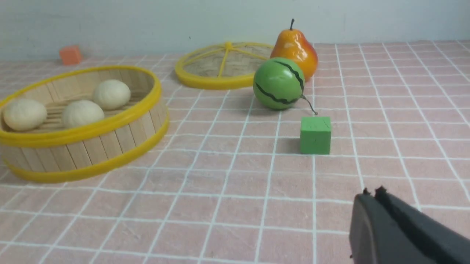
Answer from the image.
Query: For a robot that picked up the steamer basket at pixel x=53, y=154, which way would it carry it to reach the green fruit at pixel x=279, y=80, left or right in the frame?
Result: right
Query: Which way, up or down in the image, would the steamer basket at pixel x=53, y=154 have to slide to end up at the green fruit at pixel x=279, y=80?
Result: up
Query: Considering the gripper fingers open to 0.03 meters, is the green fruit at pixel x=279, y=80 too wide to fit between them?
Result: Yes
